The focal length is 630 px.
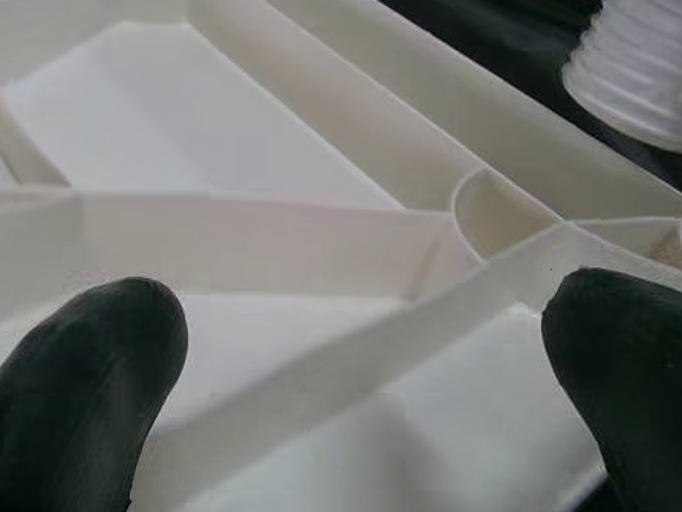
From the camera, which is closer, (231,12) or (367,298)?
(367,298)

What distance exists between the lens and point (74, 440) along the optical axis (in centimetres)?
6.4

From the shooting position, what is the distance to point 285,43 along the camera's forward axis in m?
0.249

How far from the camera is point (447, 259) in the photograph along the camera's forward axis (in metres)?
0.182

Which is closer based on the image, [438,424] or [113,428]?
[113,428]

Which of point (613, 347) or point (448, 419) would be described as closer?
point (613, 347)

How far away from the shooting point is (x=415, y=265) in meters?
0.183

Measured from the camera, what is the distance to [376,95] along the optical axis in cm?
22.7

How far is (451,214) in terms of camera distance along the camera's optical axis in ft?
0.611

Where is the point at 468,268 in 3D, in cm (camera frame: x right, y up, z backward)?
(3.6, -0.3, -17.7)

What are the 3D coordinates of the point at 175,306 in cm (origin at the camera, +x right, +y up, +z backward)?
(-2.6, -0.8, -9.5)

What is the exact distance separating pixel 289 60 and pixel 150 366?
18.7 cm

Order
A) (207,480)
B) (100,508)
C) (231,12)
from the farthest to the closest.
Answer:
1. (231,12)
2. (207,480)
3. (100,508)

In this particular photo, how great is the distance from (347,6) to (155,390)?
0.712 ft

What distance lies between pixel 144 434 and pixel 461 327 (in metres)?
0.101

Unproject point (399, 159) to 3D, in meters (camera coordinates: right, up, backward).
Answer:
(0.021, 0.034, -0.221)

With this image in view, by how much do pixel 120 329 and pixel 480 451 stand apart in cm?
9.9

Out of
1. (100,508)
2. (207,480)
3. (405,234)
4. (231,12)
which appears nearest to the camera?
(100,508)

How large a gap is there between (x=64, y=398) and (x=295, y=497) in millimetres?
80

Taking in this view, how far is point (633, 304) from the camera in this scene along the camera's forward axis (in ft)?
0.268

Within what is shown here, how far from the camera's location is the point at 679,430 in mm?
70

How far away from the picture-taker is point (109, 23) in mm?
261
